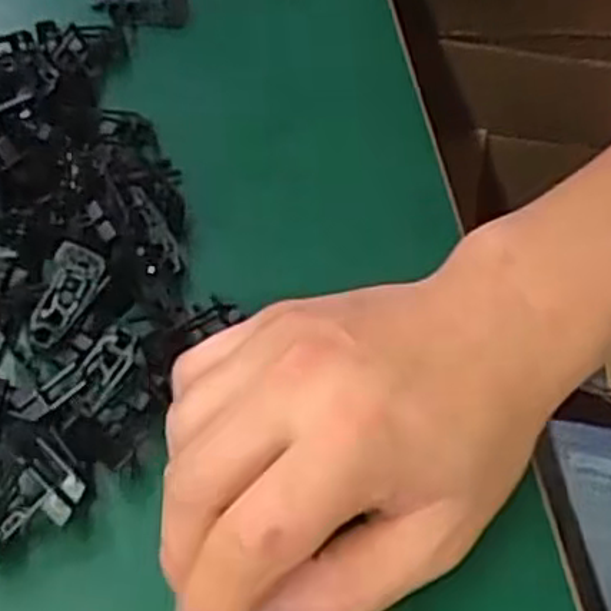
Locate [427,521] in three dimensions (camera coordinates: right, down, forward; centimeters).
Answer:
(3.7, 6.6, 28.3)

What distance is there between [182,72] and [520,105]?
0.66 metres

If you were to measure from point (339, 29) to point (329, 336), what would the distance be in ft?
0.86

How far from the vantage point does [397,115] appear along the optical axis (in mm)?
460

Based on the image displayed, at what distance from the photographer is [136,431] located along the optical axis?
13.24 inches

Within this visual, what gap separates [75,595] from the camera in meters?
0.31

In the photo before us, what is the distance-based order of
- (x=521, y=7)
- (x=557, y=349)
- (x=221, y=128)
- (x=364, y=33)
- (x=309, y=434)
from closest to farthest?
1. (x=309, y=434)
2. (x=557, y=349)
3. (x=221, y=128)
4. (x=364, y=33)
5. (x=521, y=7)

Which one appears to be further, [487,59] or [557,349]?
[487,59]

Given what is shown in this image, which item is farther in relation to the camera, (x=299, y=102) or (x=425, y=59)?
(x=425, y=59)

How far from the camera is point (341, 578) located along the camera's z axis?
28.0cm

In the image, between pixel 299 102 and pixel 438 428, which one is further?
pixel 299 102

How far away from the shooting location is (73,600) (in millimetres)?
306

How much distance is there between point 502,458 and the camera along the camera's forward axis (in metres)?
0.29

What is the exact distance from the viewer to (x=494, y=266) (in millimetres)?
322

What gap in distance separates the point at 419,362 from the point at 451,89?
0.85 m

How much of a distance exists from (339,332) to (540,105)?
0.80 m

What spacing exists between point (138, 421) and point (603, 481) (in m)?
0.24

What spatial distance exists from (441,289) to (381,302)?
2.4 centimetres

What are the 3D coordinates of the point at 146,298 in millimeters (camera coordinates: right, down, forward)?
(-65, -3, 366)

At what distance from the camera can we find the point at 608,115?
101.4 centimetres

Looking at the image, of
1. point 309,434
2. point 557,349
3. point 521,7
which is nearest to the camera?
point 309,434

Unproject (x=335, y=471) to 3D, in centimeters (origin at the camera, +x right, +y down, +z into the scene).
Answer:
(0.8, 4.6, 25.7)

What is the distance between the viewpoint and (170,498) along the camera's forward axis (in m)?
0.28
